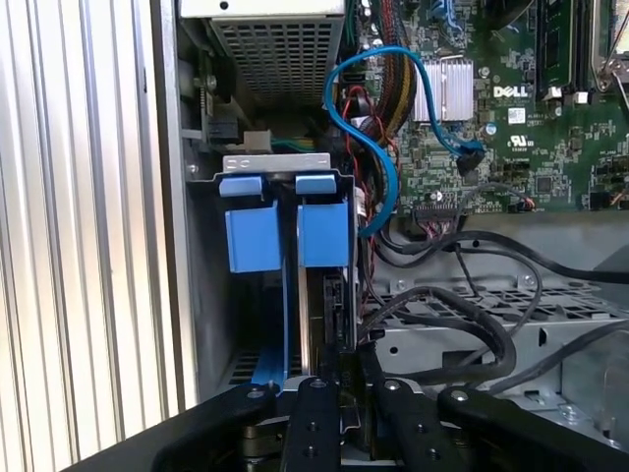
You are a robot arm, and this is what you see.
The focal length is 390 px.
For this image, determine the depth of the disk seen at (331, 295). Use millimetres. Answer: 171 mm.
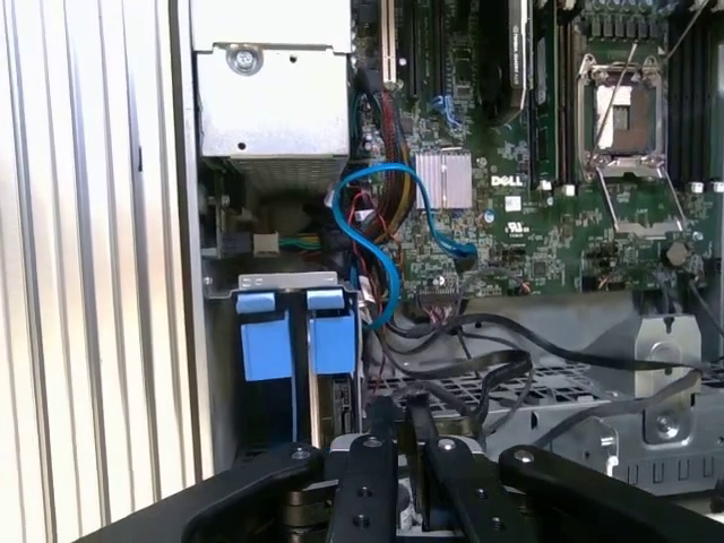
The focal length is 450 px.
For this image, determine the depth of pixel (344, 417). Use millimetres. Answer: 215 mm.
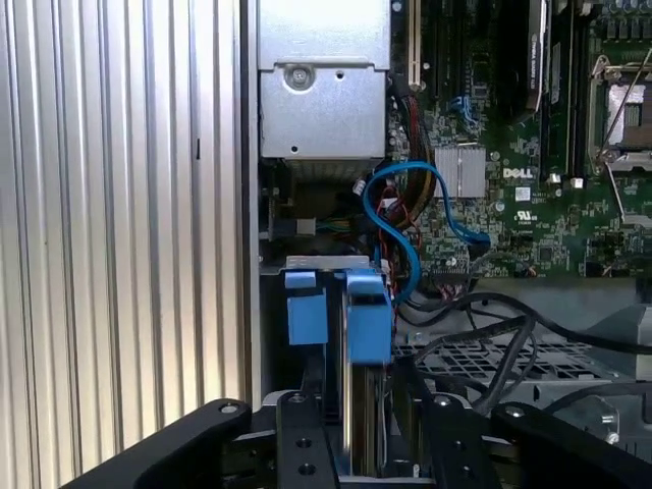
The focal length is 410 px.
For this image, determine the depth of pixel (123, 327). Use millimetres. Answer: 366 mm.
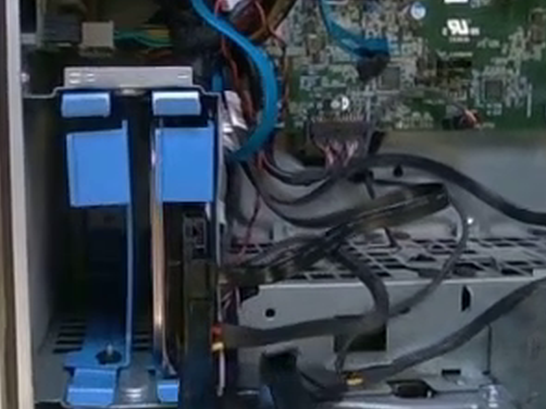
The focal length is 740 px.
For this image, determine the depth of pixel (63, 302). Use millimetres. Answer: 371 mm.
